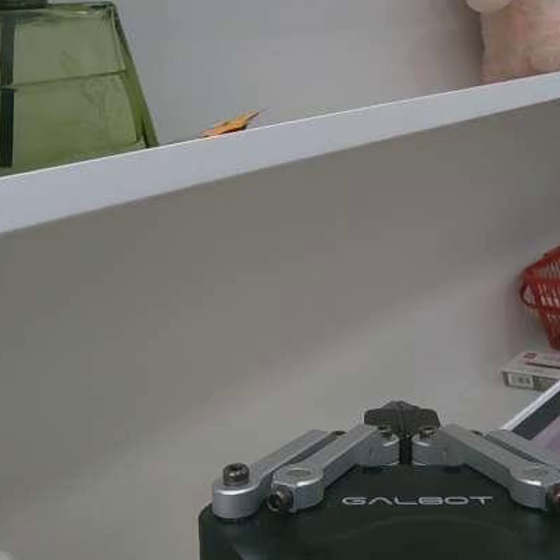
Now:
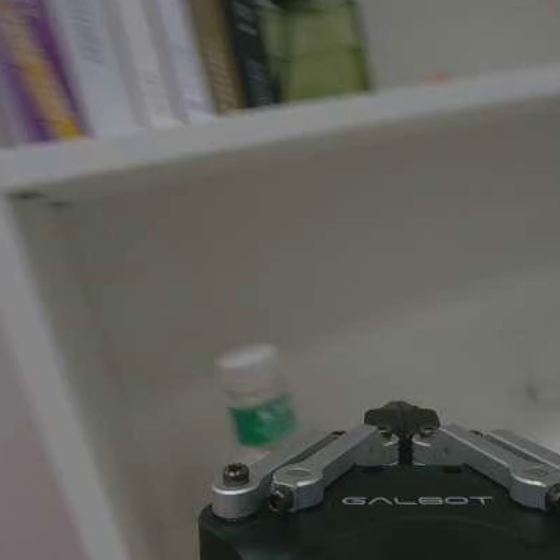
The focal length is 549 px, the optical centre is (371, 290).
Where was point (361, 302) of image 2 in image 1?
[179, 393]
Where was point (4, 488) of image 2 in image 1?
out of view
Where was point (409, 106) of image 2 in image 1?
[191, 164]
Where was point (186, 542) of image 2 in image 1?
out of view
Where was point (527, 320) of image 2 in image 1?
[383, 376]
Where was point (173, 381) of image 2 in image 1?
out of view
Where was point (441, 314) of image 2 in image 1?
[283, 389]
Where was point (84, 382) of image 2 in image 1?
out of view
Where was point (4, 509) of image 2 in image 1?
out of view
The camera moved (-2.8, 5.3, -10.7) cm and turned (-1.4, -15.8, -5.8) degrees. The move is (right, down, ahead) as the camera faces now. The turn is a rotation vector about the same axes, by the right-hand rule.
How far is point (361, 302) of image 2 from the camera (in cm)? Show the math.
In image 1: (179, 393)
Lens distortion: small
Without the rotation = (179, 393) rotated by (1.4, 15.8, 5.8) degrees = (330, 362)
Disparity in y = 362 - 302 = 60 px
Pixels from centre = 362 - 290 = 72 px
Depth = (focal length * move down - pixels from centre * move ahead) / disparity = (549 * 5.3 - 72 * (-10.7)) / 60 = (2909.7 - (-770.4)) / 60 = 3680.1 / 60 = 61.3 cm
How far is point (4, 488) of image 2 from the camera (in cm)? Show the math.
In image 1: out of view, so can't triangulate
Depth: about 48.9 cm
